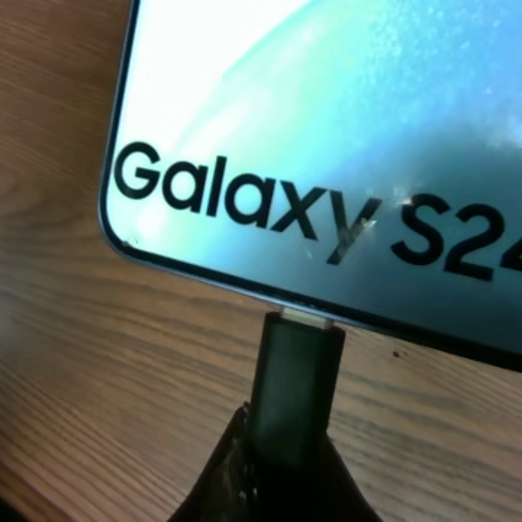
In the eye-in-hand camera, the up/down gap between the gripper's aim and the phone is 0.058 m up.
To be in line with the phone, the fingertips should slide 0.014 m right.
